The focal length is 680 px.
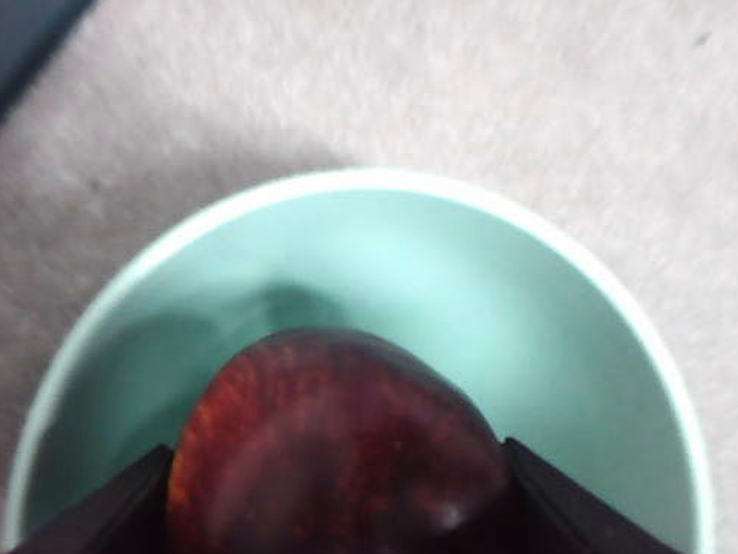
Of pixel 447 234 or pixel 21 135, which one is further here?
pixel 21 135

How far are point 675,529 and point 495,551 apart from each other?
0.045 m

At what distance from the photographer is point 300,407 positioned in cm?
10.4

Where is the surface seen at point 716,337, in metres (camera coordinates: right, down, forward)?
(0.097, 0.017, 0.196)

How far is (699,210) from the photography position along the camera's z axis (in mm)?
202

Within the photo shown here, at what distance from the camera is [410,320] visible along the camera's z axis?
0.167 metres

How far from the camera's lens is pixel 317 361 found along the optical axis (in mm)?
112

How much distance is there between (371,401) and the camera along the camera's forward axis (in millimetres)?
105

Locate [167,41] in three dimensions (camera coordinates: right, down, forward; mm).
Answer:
(-54, -62, 181)

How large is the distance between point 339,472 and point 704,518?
0.071 m

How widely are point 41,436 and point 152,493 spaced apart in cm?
2.4

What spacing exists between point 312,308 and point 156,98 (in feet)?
0.230

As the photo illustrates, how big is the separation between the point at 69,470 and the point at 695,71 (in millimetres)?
199

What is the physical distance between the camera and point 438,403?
0.363 ft

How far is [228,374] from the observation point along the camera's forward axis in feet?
0.377

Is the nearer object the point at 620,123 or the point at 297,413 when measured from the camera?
the point at 297,413

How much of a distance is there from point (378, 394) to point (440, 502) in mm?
19

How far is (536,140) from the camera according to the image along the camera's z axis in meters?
0.196

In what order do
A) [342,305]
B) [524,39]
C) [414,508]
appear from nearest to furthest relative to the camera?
[414,508]
[342,305]
[524,39]

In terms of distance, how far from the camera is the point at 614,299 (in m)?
0.132

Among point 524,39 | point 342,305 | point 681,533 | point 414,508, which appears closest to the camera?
point 414,508

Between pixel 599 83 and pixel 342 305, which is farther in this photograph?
pixel 599 83

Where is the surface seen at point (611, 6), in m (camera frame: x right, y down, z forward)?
(0.071, -0.080, 0.208)
